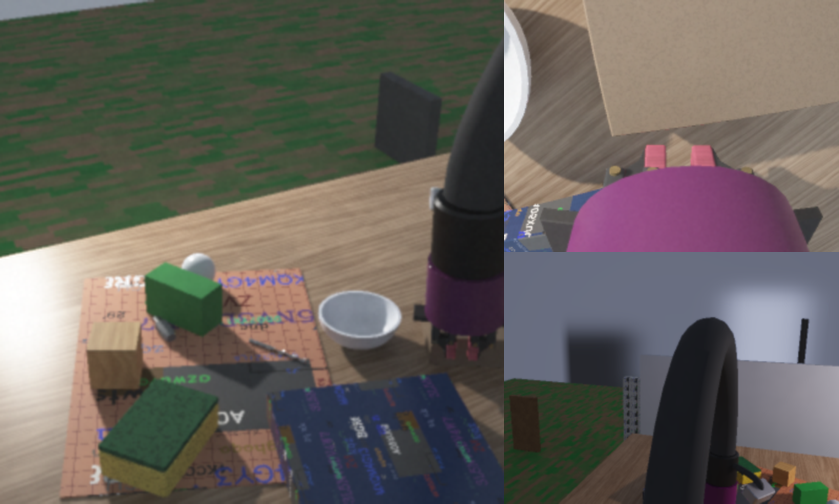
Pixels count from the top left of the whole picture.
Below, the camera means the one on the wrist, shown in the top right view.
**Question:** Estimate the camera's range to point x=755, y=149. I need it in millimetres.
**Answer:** 181 millimetres or so.

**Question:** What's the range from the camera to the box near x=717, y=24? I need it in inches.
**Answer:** Around 4.0 inches.

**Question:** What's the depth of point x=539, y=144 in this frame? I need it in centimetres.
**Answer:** Somewhere near 16.5 centimetres.

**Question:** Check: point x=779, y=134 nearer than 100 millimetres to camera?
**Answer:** No.

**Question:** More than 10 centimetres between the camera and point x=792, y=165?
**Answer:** Yes.

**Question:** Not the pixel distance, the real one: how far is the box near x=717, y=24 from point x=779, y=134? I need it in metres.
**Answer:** 0.098 metres or so.

